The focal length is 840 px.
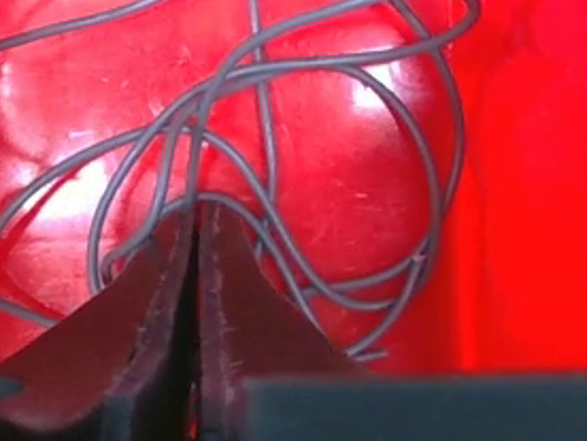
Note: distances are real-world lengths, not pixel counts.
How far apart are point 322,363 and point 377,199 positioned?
6.8 centimetres

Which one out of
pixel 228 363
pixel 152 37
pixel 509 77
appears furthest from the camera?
pixel 152 37

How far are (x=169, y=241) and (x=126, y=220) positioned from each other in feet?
0.062

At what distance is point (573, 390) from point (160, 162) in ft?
0.382

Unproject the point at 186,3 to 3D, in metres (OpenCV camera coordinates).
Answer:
(-0.019, -0.037, 0.141)

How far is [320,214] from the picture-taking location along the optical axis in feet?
0.488

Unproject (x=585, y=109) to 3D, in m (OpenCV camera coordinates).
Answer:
(0.033, -0.013, 0.096)

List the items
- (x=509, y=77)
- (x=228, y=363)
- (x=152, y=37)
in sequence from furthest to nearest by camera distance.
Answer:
(x=152, y=37) → (x=509, y=77) → (x=228, y=363)

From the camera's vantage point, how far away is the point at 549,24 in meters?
0.104

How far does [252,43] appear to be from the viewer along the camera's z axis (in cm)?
14.2

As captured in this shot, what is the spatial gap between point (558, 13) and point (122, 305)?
0.062 metres

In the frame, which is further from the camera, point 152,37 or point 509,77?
point 152,37

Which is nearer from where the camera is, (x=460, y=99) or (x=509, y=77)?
(x=509, y=77)

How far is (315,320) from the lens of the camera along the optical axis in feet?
0.314

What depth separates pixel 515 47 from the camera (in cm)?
11.8

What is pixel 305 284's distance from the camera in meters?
0.150

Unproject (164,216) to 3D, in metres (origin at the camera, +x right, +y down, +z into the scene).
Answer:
(-0.023, -0.001, 0.148)

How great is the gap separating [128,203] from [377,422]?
0.384 ft

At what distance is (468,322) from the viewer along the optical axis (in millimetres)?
150

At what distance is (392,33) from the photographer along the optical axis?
14.4cm

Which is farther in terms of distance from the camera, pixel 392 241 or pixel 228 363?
pixel 392 241

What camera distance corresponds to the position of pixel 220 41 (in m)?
0.142

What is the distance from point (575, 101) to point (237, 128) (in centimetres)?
6.3
